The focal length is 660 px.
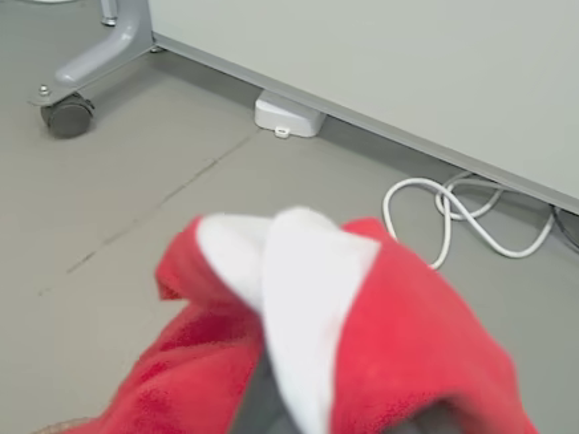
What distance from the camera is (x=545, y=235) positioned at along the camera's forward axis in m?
0.766

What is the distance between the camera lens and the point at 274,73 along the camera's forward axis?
0.861m

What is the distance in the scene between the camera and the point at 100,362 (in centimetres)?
64.2

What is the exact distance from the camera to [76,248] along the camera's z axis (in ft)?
2.460

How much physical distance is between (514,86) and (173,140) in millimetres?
454

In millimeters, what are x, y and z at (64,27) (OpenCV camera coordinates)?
(-368, -311, 1105)

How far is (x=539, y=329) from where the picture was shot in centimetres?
67.2

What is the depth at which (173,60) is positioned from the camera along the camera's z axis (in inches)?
40.64

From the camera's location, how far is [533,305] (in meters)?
0.693

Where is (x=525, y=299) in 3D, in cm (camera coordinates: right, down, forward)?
(26.1, 9.1, 70.1)

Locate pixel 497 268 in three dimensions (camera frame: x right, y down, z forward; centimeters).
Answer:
(23.9, 5.9, 73.3)

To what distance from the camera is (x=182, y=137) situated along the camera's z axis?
901 mm

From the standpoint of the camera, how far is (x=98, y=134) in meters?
0.902

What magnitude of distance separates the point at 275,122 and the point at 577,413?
53.5cm
